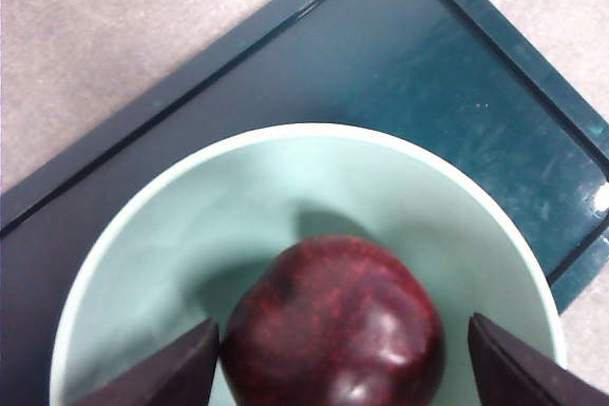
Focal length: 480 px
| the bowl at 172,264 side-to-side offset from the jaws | left: 5.2cm |
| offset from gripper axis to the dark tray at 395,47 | right: 1.9cm / up: 6.6cm |
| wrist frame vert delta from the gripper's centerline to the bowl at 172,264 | up: 0.7cm |
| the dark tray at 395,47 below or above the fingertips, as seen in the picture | above |
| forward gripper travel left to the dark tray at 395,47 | 10.4cm |
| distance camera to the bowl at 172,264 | 14.3cm |
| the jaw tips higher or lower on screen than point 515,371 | higher |
